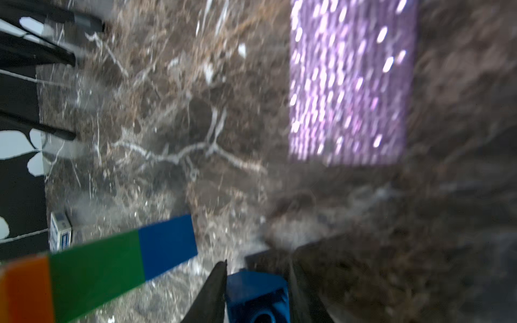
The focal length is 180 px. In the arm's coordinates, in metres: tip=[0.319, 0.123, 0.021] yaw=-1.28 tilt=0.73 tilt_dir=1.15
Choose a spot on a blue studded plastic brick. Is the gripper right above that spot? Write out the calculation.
Blue studded plastic brick: at (255, 293)
Where the gripper would land: (269, 259)
Gap right in the picture ≈ 0.005 m, ignoring height (the point only appears left of the landing spot because of the viewpoint)
Gap up in the picture ≈ -0.006 m
Picture right, in the arm's axes = (cos(yaw), sin(yaw)) = (cos(-1.28), sin(-1.28)) = (0.287, -0.958)
Picture up, in the arm's axes = (-sin(yaw), cos(yaw)) = (0.958, 0.287)
Move = gap right × picture right + gap up × picture up = 0.005 × (0.287, -0.958) + (-0.006) × (0.958, 0.287) = (-0.004, -0.007) m
New position = tip + move = (0.319, 0.123) + (-0.004, -0.007) = (0.315, 0.116) m
Distance to move = √((-0.004)² + (-0.007)²) = 0.008 m
Lined up (within 0.02 m)? 0.008 < 0.02, so yes
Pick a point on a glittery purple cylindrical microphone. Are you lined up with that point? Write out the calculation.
Glittery purple cylindrical microphone: at (350, 84)
Where the gripper would land: (269, 259)
Gap right in the picture ≈ 0.042 m
Gap up in the picture ≈ 0.085 m
Picture right, in the arm's axes = (cos(yaw), sin(yaw)) = (cos(-1.28), sin(-1.28)) = (0.287, -0.958)
Picture up, in the arm's axes = (-sin(yaw), cos(yaw)) = (0.958, 0.287)
Move = gap right × picture right + gap up × picture up = 0.042 × (0.287, -0.958) + 0.085 × (0.958, 0.287) = (0.093, -0.016) m
New position = tip + move = (0.319, 0.123) + (0.093, -0.016) = (0.412, 0.107) m
Distance to move = √(0.093² + (-0.016)²) = 0.094 m
Lined up (within 0.02 m)? 0.094 ≥ 0.02, so no
